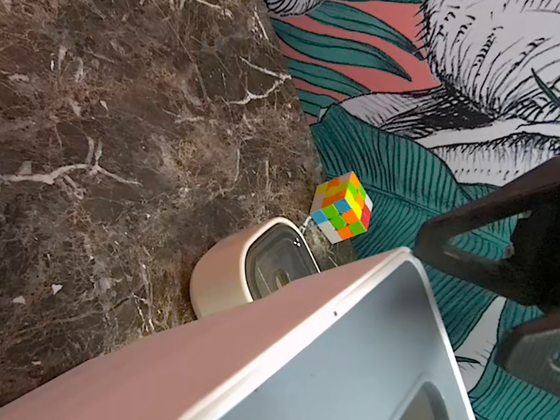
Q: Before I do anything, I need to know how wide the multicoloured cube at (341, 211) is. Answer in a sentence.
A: The width of the multicoloured cube at (341, 211) is 0.07 meters.
